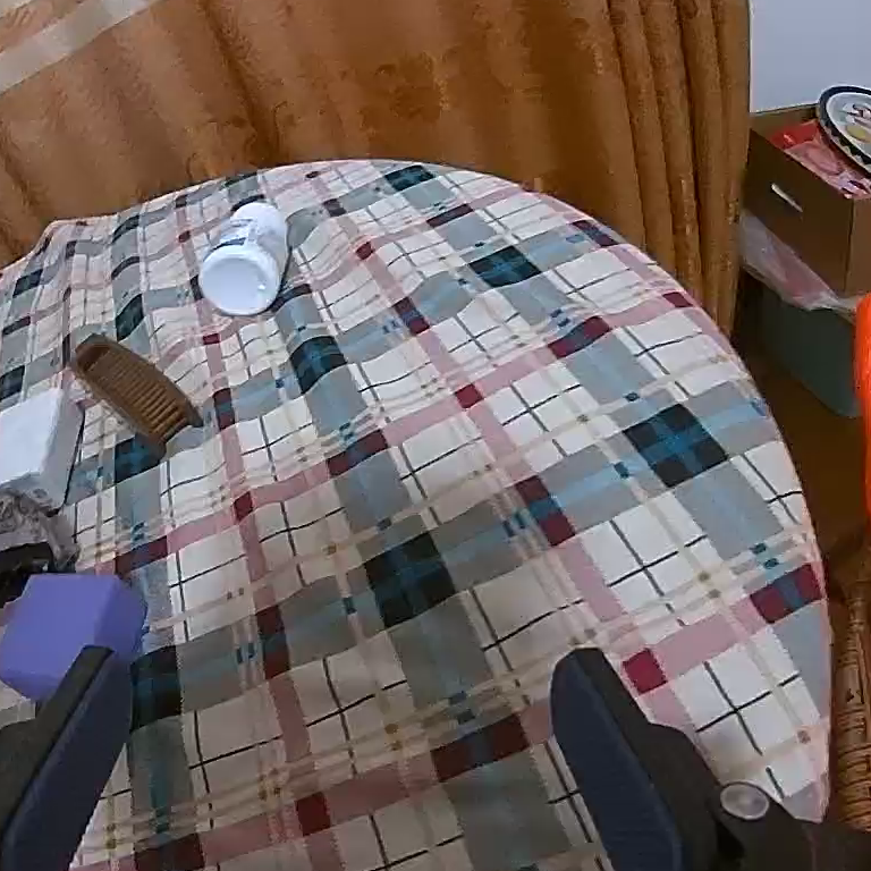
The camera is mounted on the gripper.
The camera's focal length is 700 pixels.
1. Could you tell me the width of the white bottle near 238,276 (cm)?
3.2 centimetres.
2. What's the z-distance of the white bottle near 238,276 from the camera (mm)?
290 millimetres.
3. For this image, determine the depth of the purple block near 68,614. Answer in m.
0.195 metres.
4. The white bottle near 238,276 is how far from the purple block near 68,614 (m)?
0.163 metres.
